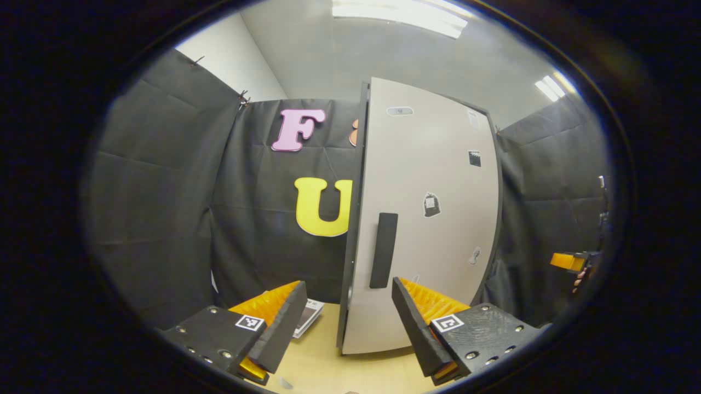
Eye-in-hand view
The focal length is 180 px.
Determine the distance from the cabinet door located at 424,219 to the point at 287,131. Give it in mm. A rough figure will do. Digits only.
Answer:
928
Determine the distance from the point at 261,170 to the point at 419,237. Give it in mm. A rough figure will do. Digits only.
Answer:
833
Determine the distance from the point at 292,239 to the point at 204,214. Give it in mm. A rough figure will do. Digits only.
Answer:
532
